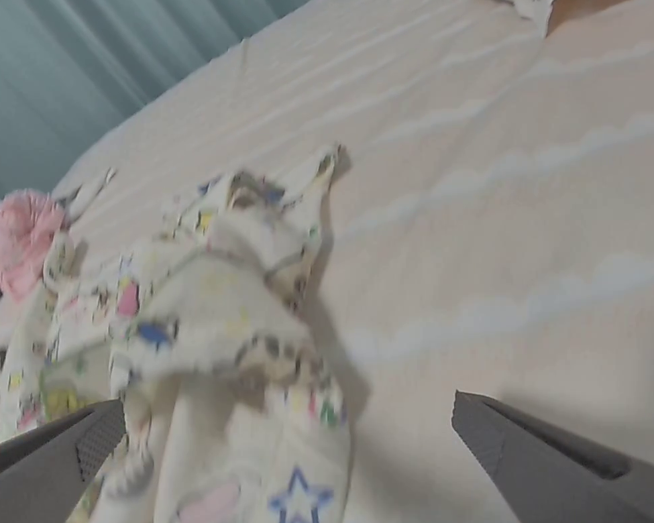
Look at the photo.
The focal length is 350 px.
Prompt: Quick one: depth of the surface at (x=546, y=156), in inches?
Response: 6.5in

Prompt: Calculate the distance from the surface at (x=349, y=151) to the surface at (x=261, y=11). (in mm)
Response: 1298mm

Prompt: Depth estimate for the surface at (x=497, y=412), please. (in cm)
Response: 7.9cm

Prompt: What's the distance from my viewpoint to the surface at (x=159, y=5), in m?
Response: 1.090m

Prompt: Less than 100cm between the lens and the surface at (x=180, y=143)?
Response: yep

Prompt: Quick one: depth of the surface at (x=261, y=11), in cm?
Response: 115.0cm

